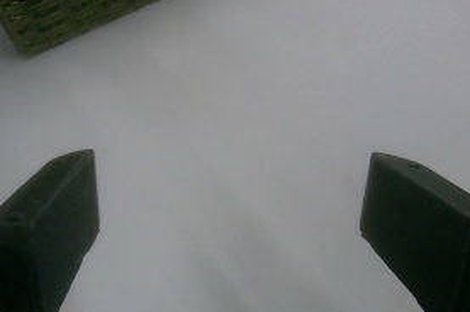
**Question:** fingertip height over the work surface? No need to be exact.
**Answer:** 94mm

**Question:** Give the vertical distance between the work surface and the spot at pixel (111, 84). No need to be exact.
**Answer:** 0mm

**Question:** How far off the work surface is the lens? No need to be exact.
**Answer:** 185mm

